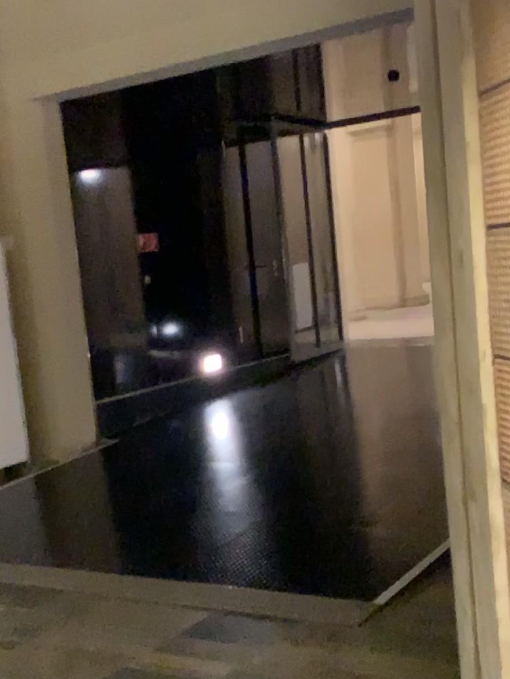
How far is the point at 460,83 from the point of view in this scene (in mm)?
2196

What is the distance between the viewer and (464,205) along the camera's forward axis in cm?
222

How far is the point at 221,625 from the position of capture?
461 centimetres

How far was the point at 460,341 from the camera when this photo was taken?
7.52ft

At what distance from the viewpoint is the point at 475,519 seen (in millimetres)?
2306
